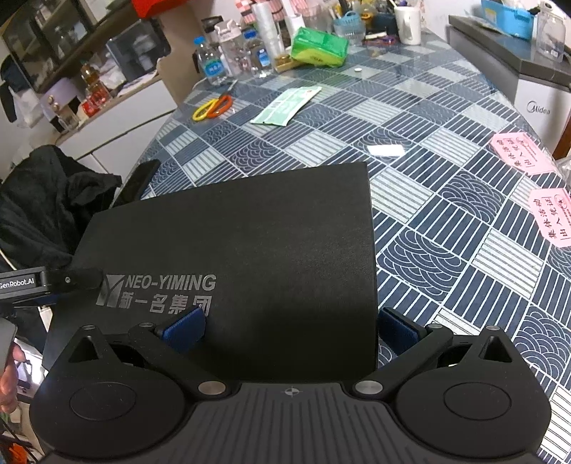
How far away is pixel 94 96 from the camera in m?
0.799

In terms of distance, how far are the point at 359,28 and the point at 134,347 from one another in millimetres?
943

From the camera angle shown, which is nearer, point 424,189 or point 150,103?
point 424,189

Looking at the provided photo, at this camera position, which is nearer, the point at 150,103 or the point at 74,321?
the point at 74,321

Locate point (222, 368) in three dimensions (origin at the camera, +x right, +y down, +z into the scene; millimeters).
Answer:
(-35, 62, 122)

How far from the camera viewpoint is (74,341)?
2.50 inches

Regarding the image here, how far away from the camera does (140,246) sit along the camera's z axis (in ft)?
0.623

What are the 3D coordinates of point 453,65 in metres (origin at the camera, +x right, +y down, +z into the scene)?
(0.407, -0.453, 0.466)

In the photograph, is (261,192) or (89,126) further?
(89,126)

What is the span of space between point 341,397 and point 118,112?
1.208 meters

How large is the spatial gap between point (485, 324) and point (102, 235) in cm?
38.7

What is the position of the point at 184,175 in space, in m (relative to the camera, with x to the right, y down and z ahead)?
(-0.199, -0.129, 0.457)

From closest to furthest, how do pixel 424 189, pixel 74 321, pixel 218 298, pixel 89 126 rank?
pixel 218 298, pixel 74 321, pixel 424 189, pixel 89 126

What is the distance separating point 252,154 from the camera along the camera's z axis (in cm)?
43.0

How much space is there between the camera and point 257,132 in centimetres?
46.5

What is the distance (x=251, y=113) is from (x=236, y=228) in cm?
44.5

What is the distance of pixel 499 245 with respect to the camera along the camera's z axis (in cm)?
23.3

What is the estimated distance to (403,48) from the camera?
0.569 m

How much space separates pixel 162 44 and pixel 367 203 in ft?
3.429

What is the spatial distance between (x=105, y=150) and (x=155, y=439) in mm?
1402

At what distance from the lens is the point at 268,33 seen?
1.890 feet

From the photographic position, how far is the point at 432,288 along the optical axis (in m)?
0.237

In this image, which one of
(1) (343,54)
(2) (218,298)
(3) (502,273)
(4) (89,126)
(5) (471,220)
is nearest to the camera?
(2) (218,298)
